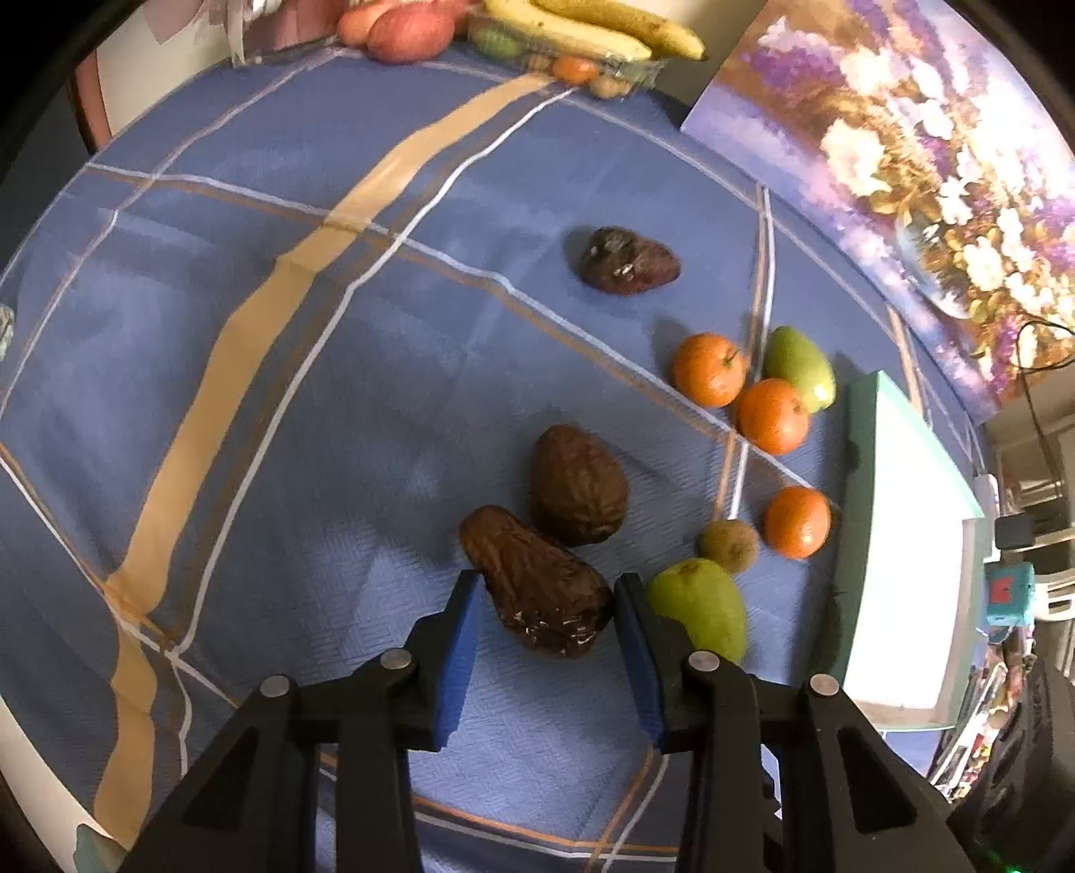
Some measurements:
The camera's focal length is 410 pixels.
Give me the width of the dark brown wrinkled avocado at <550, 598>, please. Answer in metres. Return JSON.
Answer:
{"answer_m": 0.029}
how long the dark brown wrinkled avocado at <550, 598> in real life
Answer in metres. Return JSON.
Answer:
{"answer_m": 0.052}
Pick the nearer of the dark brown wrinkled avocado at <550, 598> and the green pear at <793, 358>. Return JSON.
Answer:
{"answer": "dark brown wrinkled avocado"}
